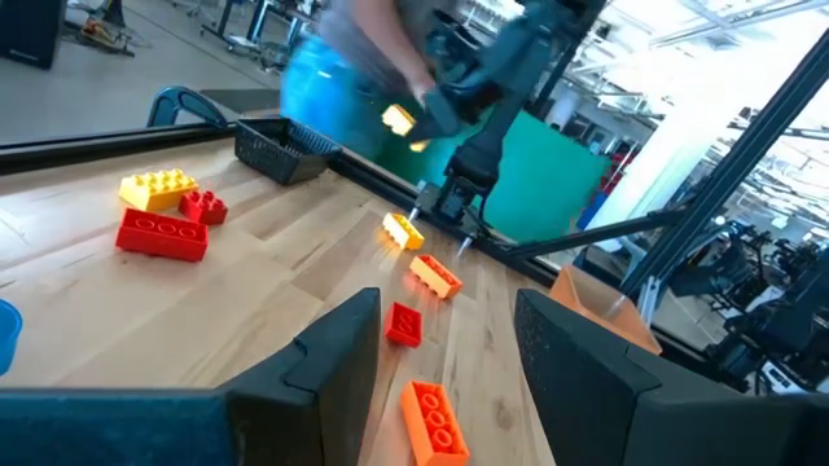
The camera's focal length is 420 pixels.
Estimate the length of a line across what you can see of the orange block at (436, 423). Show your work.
Physical span ≈ 3.7 cm
Edges: (409, 431), (455, 418)
Apparent span = √((455 − 409)² + (431 − 418)²) = 48 px
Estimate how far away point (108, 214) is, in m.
0.366
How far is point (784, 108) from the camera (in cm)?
62.5
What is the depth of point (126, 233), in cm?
32.9
